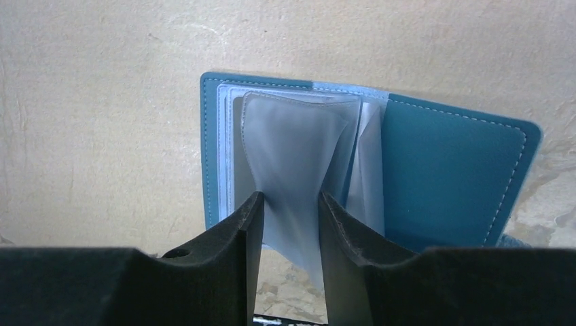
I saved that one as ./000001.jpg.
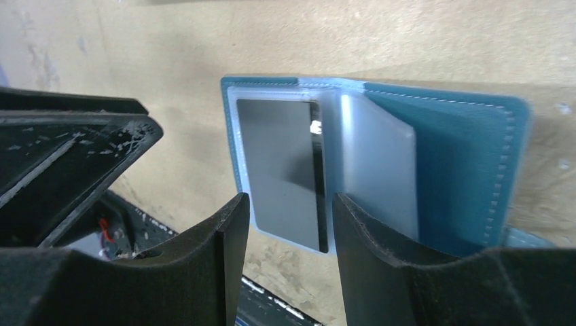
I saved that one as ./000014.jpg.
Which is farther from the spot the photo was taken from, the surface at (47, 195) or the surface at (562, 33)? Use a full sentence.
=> From the camera's viewpoint, the farther of the surface at (47, 195) and the surface at (562, 33) is the surface at (47, 195).
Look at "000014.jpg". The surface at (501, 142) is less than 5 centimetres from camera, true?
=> No.
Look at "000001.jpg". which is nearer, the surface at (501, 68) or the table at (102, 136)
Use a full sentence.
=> The surface at (501, 68) and the table at (102, 136) differ in depth, and the closer of them is the surface at (501, 68).
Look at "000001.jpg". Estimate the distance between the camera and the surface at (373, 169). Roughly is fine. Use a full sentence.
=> By my estimate, the surface at (373, 169) is 15 centimetres from the camera.
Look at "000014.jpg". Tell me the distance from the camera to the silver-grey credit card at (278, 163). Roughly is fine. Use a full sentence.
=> From the lens, the silver-grey credit card at (278, 163) is about 16 centimetres away.
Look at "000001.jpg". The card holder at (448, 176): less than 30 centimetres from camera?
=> Yes.
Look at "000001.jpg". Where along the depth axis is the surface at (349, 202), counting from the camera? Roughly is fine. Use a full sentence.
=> In camera coordinates, the surface at (349, 202) has a depth of 16 centimetres.
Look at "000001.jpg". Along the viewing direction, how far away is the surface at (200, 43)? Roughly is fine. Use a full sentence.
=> The range from the camera to the surface at (200, 43) is 15 centimetres.
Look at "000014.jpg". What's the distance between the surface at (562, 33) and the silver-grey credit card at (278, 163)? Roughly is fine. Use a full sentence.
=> Measured in 3D, the distance from the surface at (562, 33) to the silver-grey credit card at (278, 163) is 12 centimetres.
